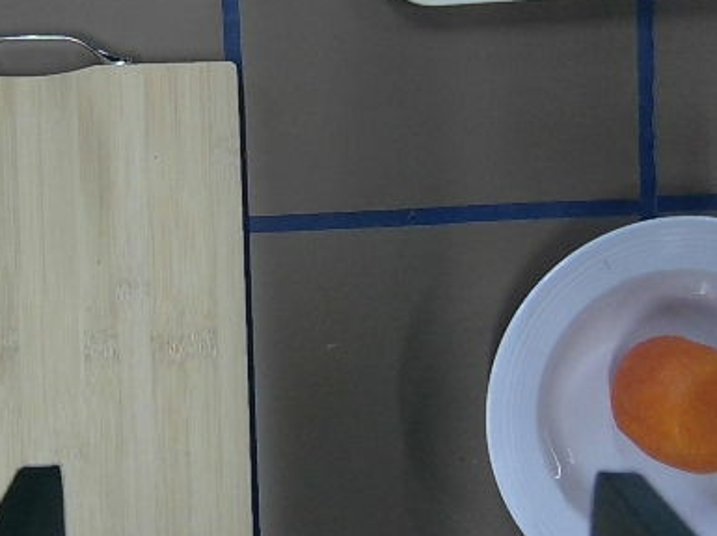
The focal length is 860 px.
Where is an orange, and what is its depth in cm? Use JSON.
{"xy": [686, 401], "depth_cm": 44.7}
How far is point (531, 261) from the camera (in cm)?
51.0
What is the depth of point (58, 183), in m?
0.49
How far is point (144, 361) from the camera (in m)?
0.50
